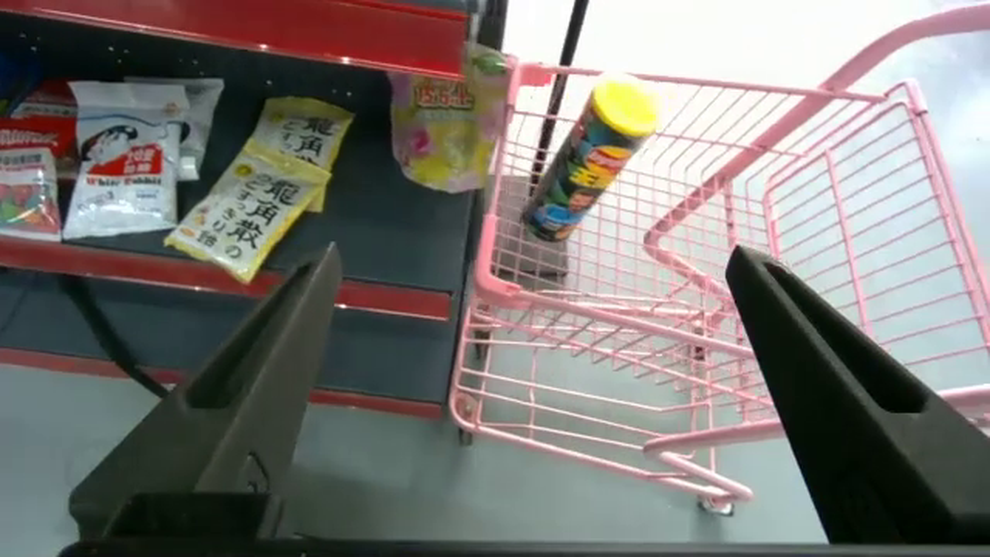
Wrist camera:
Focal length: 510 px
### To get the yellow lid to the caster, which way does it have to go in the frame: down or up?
Down

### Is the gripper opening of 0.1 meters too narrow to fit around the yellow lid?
No

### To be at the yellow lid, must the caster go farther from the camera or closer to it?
Closer

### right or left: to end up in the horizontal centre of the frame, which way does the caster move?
Left

